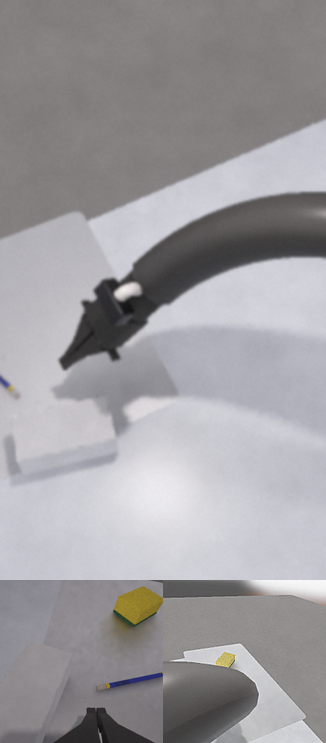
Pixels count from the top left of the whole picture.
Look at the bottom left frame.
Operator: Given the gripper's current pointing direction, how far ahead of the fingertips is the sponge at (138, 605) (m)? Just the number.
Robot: 0.198
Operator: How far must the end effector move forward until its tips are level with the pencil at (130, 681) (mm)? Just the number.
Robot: 107
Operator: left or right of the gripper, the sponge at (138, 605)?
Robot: right
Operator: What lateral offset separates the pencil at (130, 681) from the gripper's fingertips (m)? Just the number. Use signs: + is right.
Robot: 0.062
